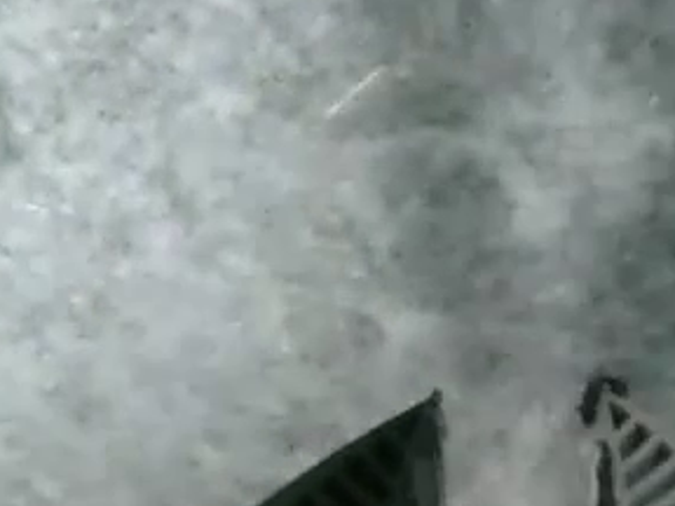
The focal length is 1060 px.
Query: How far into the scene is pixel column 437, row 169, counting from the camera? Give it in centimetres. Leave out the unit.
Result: 12.3
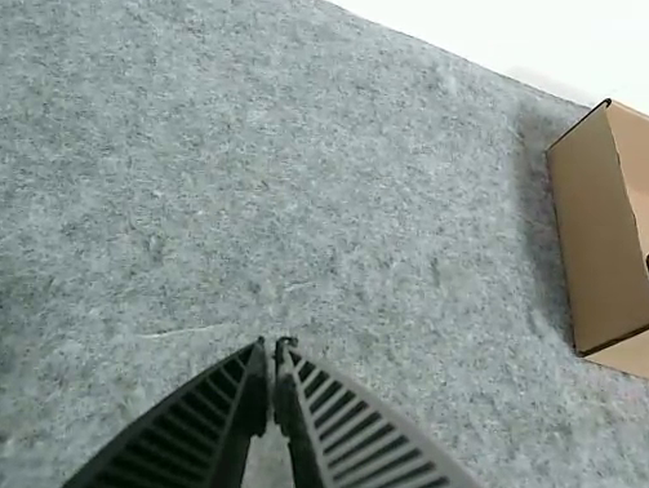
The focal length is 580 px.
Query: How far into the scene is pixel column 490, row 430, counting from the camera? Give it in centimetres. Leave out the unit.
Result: 26.1
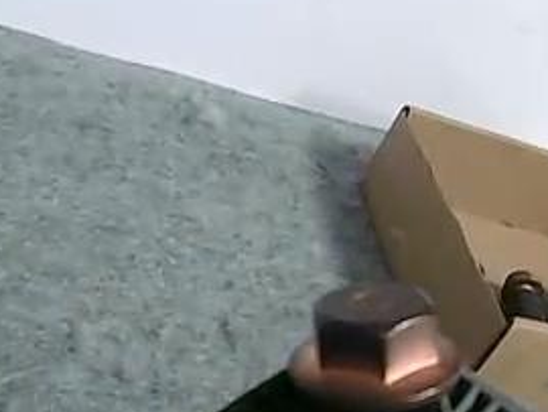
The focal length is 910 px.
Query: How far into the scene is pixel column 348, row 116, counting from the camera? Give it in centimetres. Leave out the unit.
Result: 51.6
